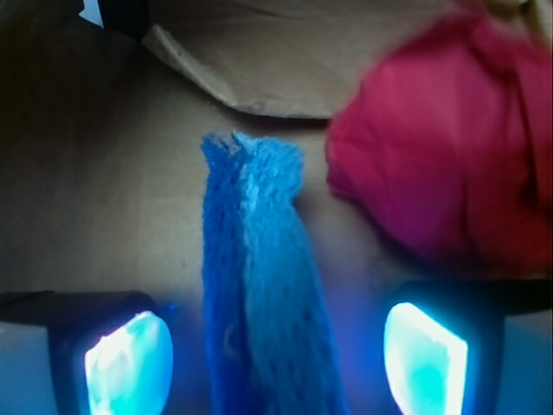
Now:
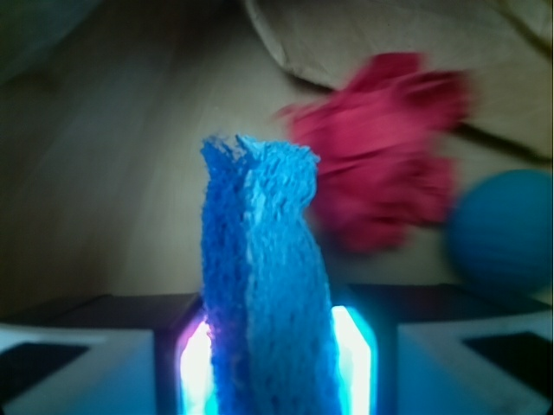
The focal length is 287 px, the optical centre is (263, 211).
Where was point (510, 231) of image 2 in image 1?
out of view
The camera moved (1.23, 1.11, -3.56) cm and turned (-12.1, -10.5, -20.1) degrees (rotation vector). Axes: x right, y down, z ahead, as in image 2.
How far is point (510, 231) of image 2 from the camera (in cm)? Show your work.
Match in image 1: out of view, so can't triangulate
Depth by eye ≈ 8.0 cm
